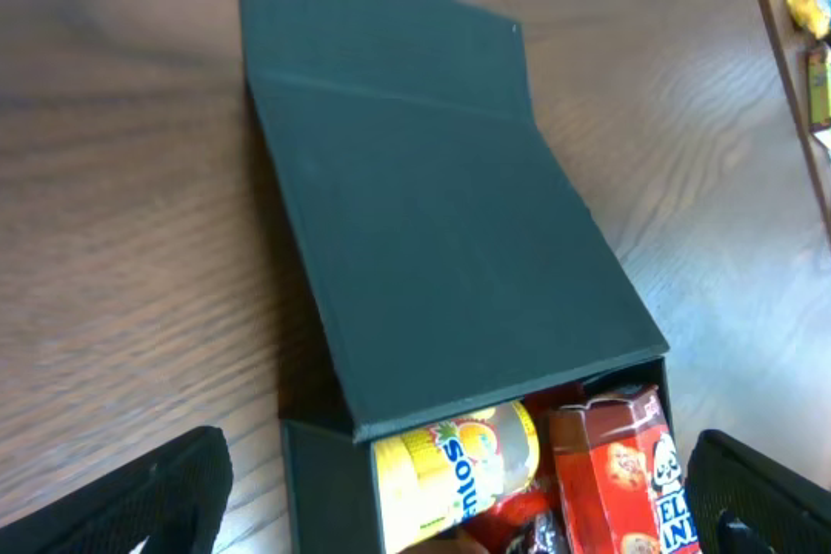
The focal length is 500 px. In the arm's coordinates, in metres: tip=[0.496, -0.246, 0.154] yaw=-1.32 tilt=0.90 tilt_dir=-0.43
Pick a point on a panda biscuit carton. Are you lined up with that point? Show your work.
Panda biscuit carton: at (620, 474)
Going straight down, the gripper lands at: (228, 407)
Gap right in the picture ≈ 0.156 m
Gap up in the picture ≈ -0.031 m
Picture right, in the arm's axes = (cos(yaw), sin(yaw)) = (cos(-1.32), sin(-1.32)) = (0.248, -0.969)
Picture up, in the arm's axes = (-sin(yaw), cos(yaw)) = (0.969, 0.248)
Move = gap right × picture right + gap up × picture up = 0.156 × (0.248, -0.969) + (-0.031) × (0.969, 0.248) = (0.009, -0.159) m
Target = tip + move = (0.496, -0.246) + (0.009, -0.159) = (0.505, -0.405) m
Length of the move = √(0.009² + (-0.159)²) = 0.159 m
Lined up (within 0.02 m)? 0.159 ≥ 0.02, so no
